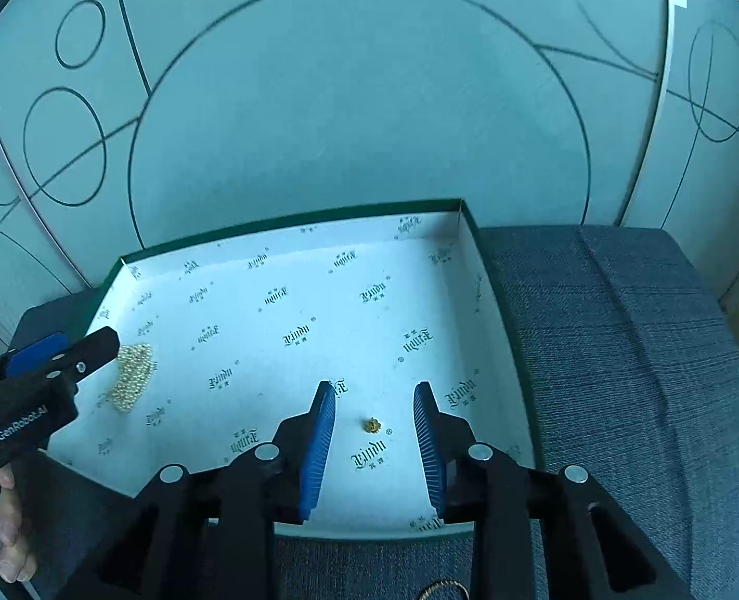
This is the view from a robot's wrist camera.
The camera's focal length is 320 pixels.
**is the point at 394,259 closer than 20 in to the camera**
Yes.

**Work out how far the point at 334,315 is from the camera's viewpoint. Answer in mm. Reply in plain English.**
The camera sees the point at 334,315 at a depth of 212 mm.

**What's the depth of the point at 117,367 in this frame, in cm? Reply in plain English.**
From the viewpoint of this photo, the point at 117,367 is 20.5 cm away.

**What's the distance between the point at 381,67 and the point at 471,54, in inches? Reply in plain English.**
From the point at 381,67 to the point at 471,54 it is 2.7 in.

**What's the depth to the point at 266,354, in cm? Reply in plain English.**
From the lens, the point at 266,354 is about 19.8 cm away.

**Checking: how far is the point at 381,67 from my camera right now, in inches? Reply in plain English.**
Measured from the camera, the point at 381,67 is 7.5 in away.

